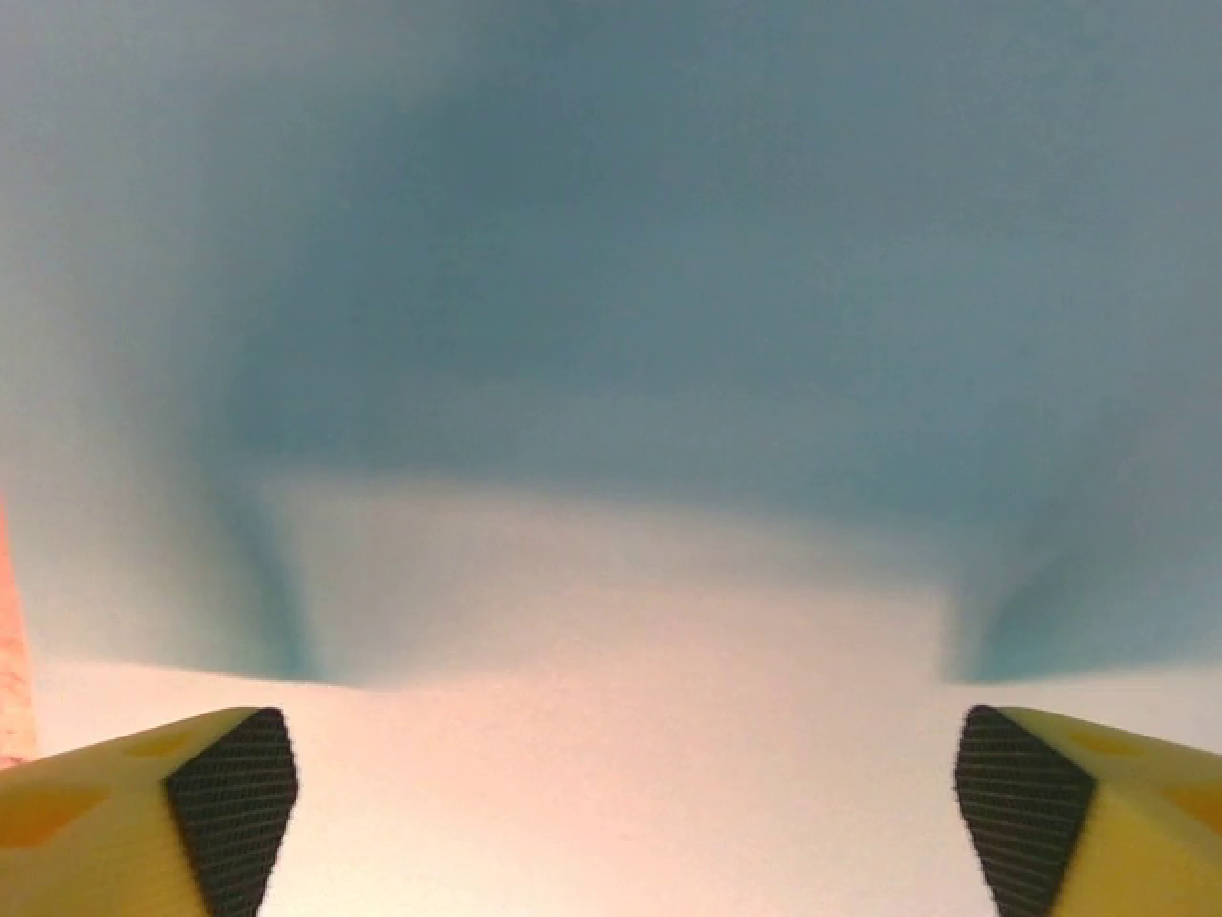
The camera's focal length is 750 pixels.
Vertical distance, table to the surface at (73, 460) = 0.0 centimeters
